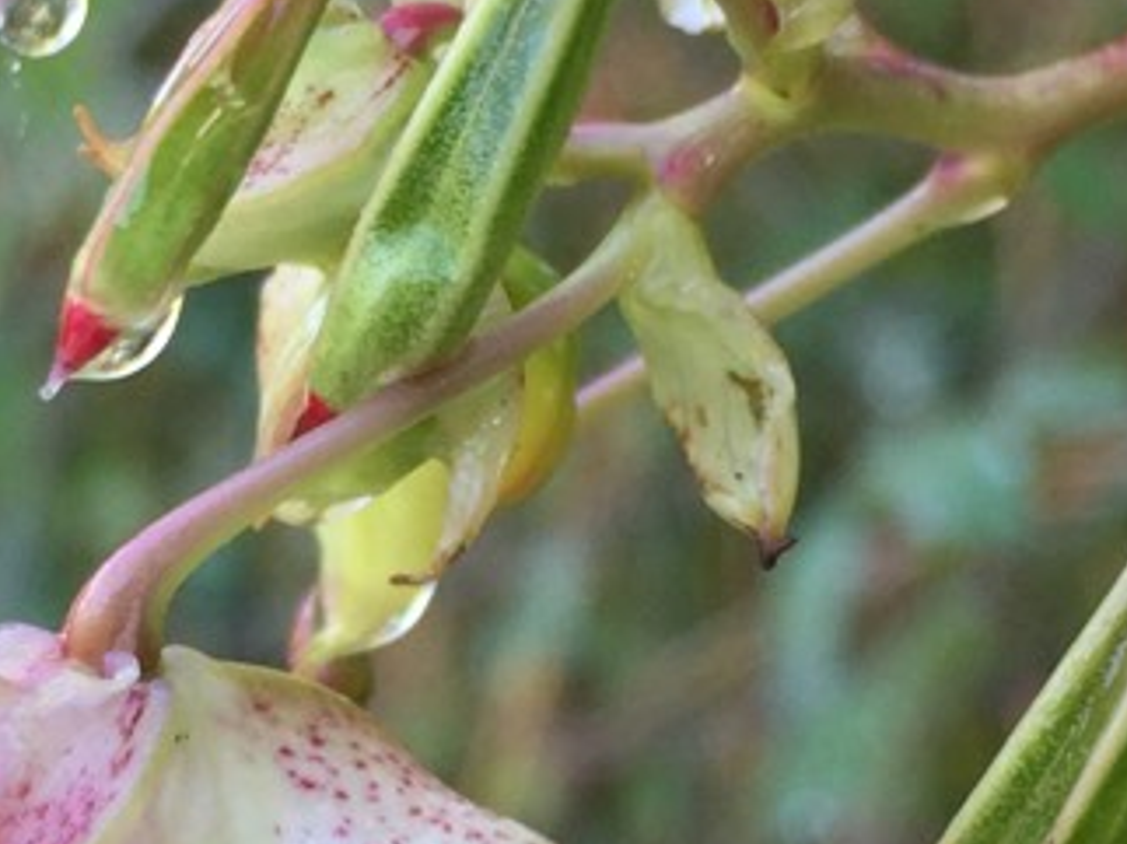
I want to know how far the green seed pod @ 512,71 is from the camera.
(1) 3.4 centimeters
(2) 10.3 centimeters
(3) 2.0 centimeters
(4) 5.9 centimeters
(2)
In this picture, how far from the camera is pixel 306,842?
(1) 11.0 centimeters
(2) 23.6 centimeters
(1)
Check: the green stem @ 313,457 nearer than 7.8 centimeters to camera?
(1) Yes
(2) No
(2)
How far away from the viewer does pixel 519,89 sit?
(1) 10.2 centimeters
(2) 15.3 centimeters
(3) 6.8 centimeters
(1)
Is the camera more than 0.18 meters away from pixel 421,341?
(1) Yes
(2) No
(2)
